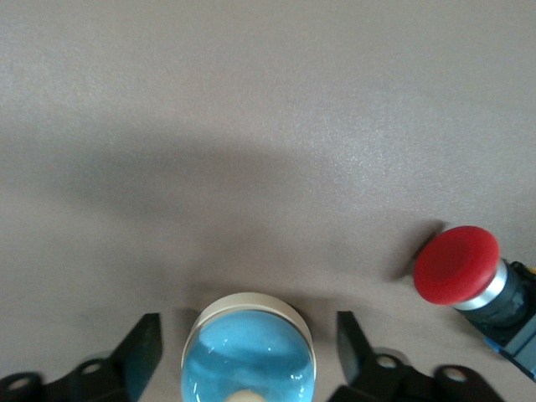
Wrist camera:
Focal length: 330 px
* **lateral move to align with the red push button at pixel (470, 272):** 8.9 centimetres to the right
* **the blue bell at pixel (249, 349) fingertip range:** 3.6 centimetres
